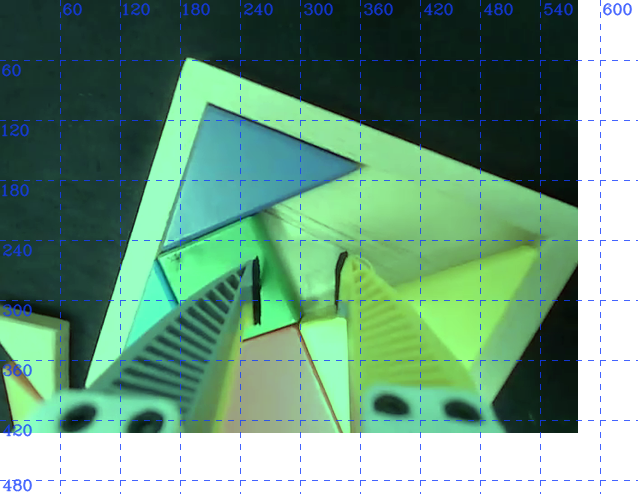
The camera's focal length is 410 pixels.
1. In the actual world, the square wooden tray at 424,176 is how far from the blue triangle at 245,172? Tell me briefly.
approx 51 mm
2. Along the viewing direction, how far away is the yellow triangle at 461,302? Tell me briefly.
It's roughly 117 mm from the lens.
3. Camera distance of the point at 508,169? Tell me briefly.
Its depth is about 111 mm.
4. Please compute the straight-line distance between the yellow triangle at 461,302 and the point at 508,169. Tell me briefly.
Somewhere around 39 mm.
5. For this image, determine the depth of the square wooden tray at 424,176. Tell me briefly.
Close to 113 mm.
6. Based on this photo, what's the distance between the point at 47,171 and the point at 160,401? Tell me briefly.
approx 100 mm
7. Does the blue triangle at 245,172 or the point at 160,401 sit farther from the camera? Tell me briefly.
The blue triangle at 245,172 sits farther back.
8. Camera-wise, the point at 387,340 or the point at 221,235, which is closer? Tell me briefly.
The point at 387,340.
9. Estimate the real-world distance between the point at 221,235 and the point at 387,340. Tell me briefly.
Somewhere around 58 mm.
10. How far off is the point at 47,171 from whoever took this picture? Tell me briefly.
Maybe 139 mm.
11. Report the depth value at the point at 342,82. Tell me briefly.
Maybe 114 mm.
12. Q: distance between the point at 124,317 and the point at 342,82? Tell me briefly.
It's about 104 mm.
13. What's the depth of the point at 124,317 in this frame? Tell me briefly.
Estimated at 140 mm.
